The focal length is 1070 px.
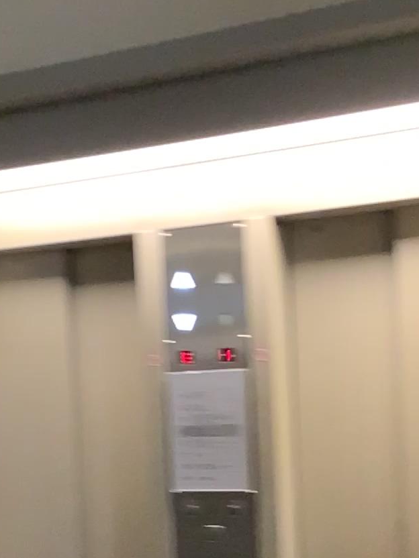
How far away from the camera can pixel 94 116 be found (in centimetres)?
365

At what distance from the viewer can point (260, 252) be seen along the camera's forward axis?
3.72 m

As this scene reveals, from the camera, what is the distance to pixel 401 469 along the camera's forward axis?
3.58m

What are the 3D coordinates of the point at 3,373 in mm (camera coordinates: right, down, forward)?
(-820, 374, 4244)

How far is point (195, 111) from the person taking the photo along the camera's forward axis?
3529mm

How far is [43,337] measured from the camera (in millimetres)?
4195

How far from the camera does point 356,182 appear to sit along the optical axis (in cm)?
359

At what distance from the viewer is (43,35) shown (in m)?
3.66

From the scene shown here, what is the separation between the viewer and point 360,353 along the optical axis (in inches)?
145

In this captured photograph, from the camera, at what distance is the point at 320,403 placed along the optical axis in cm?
368
